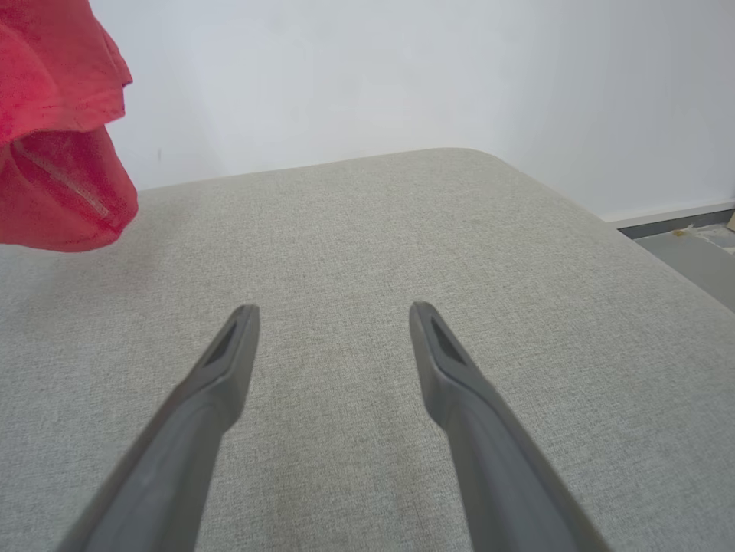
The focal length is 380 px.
What's the z-distance of the surface at [190, 134] from the camera?
(A) 34 centimeters (B) 58 centimeters
=> (B)
What's the z-distance of the surface at [438, 195] from the camera?
(A) 77 centimeters (B) 19 centimeters (C) 9 centimeters (D) 38 centimeters
=> (D)
What's the z-distance of the surface at [698, 182] from the camera?
(A) 88 centimeters (B) 253 centimeters (C) 149 centimeters
=> (A)
What's the z-distance of the surface at [209, 58] from the camera?
(A) 54 centimeters (B) 39 centimeters
=> (A)
